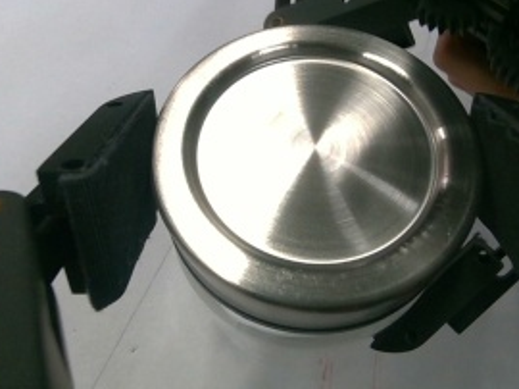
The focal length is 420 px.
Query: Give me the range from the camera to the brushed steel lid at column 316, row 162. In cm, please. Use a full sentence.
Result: Looking through the camera, the brushed steel lid at column 316, row 162 is about 8.8 cm away.
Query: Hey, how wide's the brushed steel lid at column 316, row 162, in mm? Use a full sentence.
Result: The breadth of the brushed steel lid at column 316, row 162 is about 67 mm.
